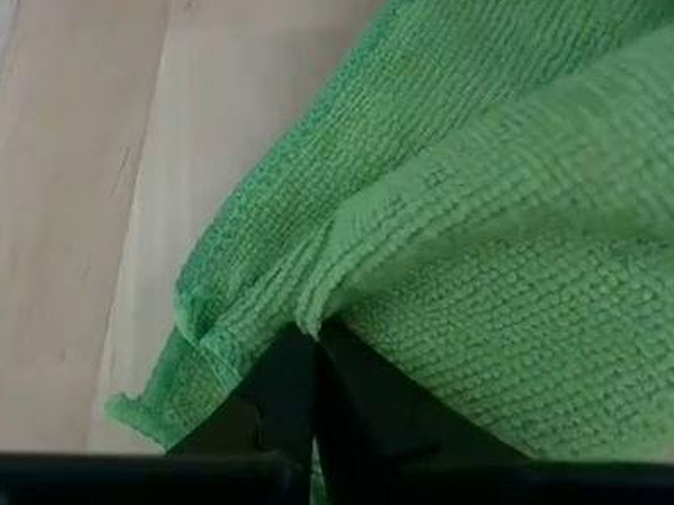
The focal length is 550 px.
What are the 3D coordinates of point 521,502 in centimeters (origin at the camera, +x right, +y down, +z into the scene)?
(1.2, 1.7, 3.9)

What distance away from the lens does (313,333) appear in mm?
97

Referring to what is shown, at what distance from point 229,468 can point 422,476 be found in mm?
27

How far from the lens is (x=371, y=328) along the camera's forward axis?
0.10 metres

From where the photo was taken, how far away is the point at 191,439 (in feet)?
0.20

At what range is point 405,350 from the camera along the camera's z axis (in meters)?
0.10

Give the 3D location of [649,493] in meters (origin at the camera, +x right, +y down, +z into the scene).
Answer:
(0.020, 0.016, 0.039)

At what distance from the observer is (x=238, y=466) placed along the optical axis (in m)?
0.04

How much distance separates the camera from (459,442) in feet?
0.21

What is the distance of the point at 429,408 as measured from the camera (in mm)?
72

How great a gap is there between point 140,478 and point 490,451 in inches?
1.63

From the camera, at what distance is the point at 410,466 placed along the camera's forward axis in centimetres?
5.9

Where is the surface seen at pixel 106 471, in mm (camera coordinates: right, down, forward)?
(-15, 14, 34)

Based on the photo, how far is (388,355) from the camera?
0.10 metres
